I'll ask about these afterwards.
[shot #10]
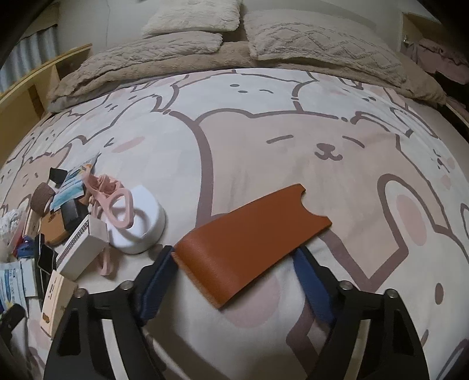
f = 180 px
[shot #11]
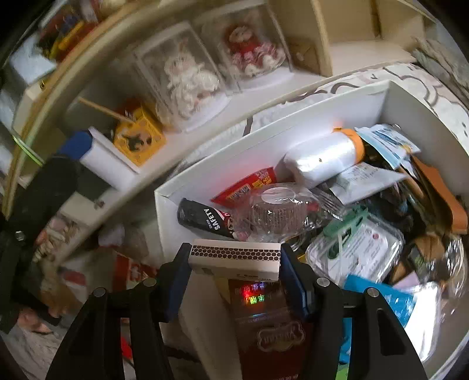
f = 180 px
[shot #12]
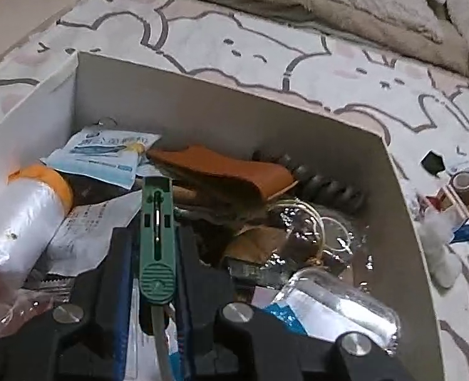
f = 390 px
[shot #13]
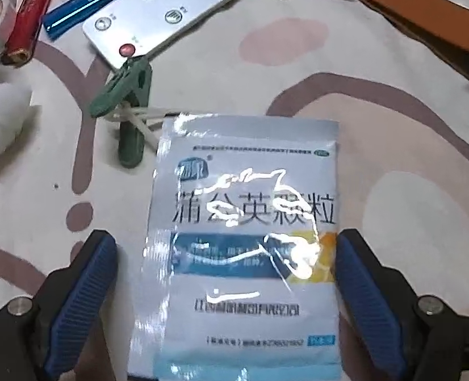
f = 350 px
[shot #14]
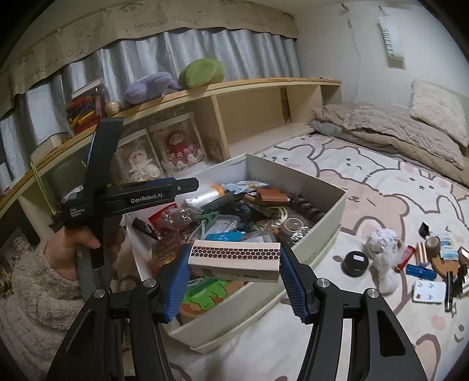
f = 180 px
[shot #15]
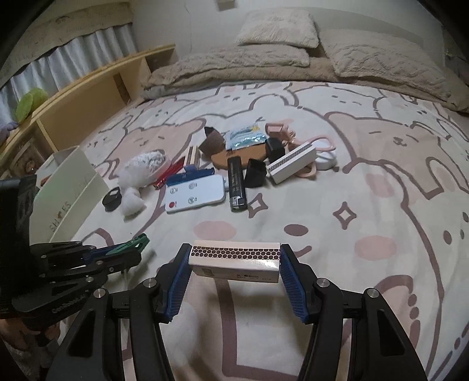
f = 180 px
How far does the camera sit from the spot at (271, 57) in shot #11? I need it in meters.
0.304 meters
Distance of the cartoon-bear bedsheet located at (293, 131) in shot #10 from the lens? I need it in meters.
0.201 meters
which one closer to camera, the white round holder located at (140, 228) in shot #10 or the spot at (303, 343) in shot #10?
The spot at (303, 343) in shot #10
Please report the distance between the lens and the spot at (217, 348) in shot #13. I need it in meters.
0.103 meters
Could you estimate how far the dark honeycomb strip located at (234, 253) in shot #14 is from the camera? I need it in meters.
0.102 meters
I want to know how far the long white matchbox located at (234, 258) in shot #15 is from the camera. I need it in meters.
0.100 meters
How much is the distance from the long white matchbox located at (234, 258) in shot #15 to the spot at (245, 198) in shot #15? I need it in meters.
0.113 meters
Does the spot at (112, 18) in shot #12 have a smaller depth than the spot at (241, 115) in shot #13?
No
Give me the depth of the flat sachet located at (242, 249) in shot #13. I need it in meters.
0.116 meters
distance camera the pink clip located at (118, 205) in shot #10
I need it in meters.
0.121 meters
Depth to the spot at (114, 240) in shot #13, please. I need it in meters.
0.117 meters
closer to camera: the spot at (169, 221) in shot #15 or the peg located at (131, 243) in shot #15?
The peg located at (131, 243) in shot #15
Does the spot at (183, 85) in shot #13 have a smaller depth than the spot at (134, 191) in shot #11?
Yes
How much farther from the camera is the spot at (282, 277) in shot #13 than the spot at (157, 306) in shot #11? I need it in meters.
0.048 meters
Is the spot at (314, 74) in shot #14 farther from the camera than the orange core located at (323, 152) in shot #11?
Yes
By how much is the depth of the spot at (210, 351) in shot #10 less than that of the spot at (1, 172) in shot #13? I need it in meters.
0.062 meters
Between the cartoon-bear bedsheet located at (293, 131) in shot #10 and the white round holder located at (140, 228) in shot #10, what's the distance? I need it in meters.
0.192 meters
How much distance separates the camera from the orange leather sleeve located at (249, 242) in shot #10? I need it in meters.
0.104 meters
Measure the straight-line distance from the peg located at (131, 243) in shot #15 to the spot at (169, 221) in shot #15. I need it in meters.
0.064 meters
